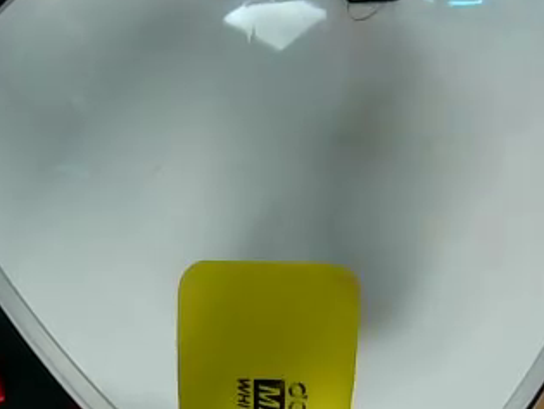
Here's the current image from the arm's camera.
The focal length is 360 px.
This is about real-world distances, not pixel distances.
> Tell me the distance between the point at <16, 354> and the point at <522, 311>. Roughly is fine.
333 mm
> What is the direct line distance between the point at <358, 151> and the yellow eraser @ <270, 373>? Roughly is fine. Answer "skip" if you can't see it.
157 mm
